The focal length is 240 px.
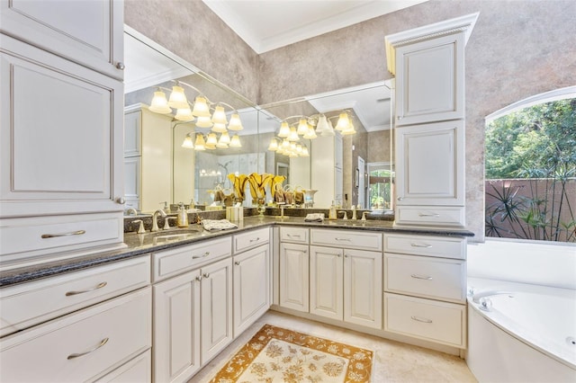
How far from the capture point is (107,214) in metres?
1.17

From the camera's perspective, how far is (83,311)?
0.97 m

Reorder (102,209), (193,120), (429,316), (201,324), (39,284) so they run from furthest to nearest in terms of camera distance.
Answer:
(193,120) > (429,316) > (201,324) > (102,209) > (39,284)

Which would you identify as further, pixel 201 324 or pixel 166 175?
pixel 166 175

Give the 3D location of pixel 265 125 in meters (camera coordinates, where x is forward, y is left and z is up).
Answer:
(3.11, 0.30, 0.87)

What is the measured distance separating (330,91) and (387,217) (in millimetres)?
1543

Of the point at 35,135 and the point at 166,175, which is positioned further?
the point at 166,175

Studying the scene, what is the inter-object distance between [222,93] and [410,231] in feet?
7.48

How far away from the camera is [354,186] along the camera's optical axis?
259cm

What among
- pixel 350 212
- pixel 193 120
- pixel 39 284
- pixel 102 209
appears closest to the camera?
pixel 39 284

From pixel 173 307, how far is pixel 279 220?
1353mm

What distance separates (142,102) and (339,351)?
245 cm

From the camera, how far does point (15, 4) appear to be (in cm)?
89

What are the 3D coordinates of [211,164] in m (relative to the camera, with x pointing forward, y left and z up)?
(2.46, 0.79, 0.27)

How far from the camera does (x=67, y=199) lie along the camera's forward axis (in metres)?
1.03

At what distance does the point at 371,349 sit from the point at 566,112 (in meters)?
2.66

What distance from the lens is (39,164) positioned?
3.14 feet

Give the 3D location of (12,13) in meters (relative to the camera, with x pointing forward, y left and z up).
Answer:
(0.88, 1.02, 0.66)

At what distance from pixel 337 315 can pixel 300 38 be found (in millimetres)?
3106

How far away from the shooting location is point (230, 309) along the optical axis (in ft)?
5.82

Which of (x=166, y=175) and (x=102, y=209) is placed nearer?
(x=102, y=209)

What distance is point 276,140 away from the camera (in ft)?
10.0

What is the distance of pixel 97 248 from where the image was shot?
1.12m
